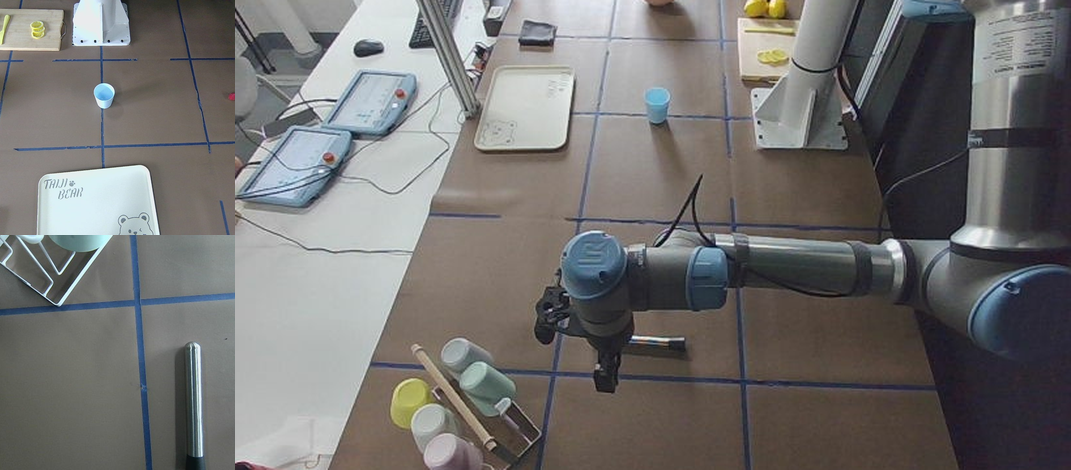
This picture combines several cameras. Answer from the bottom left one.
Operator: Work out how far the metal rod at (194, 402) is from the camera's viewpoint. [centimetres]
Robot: 34.2
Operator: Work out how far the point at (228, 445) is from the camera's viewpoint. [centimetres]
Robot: 36.2
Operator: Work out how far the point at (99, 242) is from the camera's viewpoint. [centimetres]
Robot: 25.7
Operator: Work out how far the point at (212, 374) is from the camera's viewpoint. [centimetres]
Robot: 36.0
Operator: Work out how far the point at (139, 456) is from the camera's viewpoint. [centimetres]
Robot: 35.7
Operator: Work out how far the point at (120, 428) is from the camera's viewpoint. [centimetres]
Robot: 35.5
